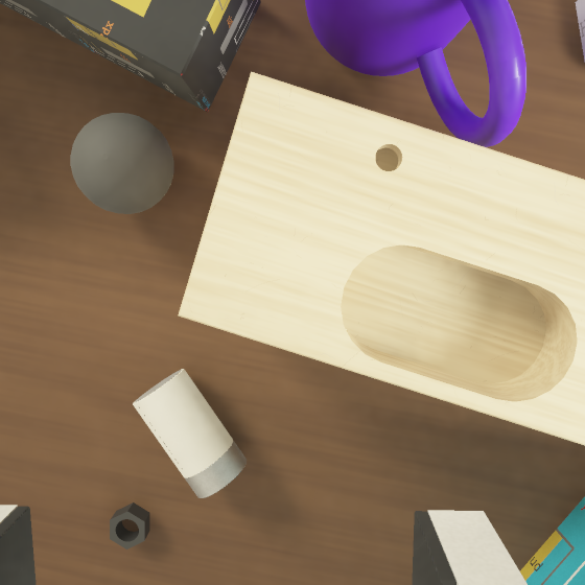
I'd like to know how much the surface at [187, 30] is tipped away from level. 0 degrees
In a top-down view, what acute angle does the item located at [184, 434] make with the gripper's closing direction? 57 degrees
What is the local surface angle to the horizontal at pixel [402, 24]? 89 degrees
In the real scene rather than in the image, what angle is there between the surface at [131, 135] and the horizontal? 38 degrees
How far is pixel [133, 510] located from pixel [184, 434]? 5.6 centimetres
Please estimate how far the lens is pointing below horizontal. 84 degrees
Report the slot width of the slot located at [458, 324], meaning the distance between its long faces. 3.8 centimetres
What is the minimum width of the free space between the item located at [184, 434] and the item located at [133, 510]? 3.1 centimetres
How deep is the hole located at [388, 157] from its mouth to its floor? 0.7 centimetres
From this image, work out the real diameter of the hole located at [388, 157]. 0.8 centimetres
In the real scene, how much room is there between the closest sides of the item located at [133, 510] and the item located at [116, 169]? 13.4 centimetres
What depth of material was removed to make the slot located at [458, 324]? 2.1 centimetres
